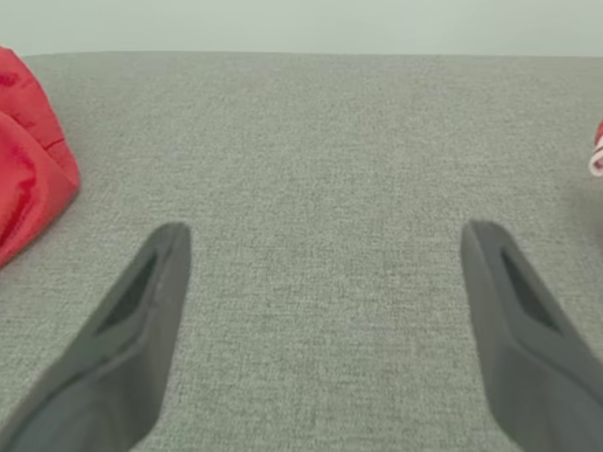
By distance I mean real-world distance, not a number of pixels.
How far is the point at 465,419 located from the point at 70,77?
35.3 centimetres

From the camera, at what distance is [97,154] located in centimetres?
34.4

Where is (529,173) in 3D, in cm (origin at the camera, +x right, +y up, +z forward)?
(10.9, 2.5, 30.9)

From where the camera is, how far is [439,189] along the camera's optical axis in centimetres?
30.0

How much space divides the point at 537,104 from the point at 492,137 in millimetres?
57

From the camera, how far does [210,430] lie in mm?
209

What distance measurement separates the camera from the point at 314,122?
1.187 ft

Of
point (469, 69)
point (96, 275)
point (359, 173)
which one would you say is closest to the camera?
point (96, 275)

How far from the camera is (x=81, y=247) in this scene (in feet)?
0.92

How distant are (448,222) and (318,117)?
0.12 metres

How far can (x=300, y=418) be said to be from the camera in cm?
21.1

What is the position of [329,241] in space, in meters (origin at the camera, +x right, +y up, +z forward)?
(0.012, -0.007, 0.275)

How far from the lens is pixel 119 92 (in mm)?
414

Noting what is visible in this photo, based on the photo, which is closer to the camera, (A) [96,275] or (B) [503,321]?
(B) [503,321]

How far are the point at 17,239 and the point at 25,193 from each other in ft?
0.08

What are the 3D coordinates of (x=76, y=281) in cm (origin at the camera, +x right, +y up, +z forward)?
(-8.9, -2.2, 26.2)

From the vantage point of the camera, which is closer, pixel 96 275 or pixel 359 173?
pixel 96 275

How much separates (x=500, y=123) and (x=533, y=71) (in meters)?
0.10

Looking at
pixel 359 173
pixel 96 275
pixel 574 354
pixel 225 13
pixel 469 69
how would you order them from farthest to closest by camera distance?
pixel 225 13, pixel 469 69, pixel 359 173, pixel 96 275, pixel 574 354

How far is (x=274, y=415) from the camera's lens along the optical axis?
8.34 inches

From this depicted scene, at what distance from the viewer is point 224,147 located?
34.4 cm

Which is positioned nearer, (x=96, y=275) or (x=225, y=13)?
(x=96, y=275)
